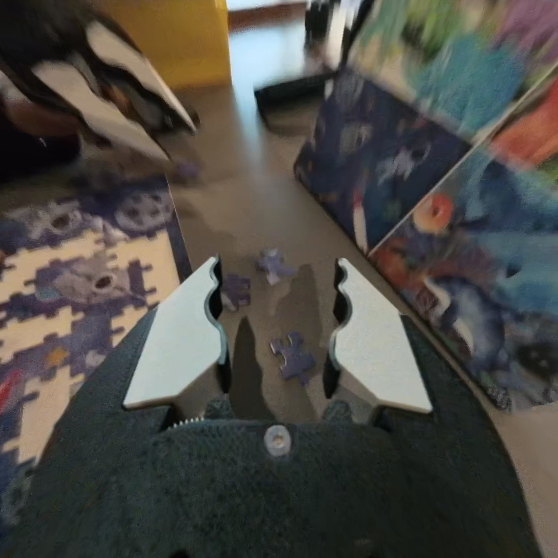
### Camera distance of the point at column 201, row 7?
About 12.7 in.

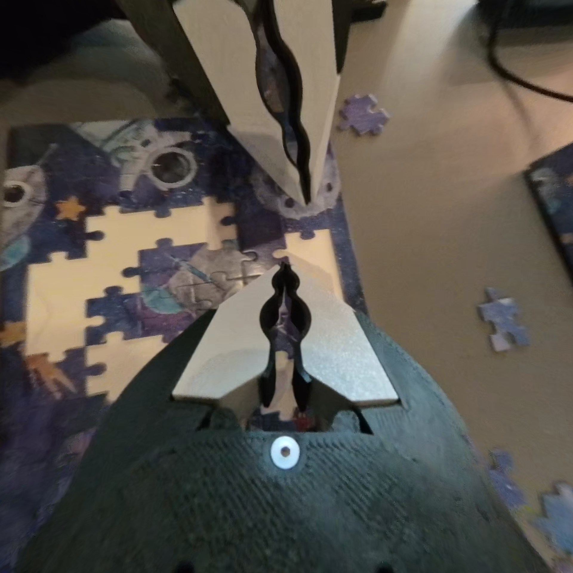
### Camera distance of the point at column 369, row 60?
About 7.8 in.

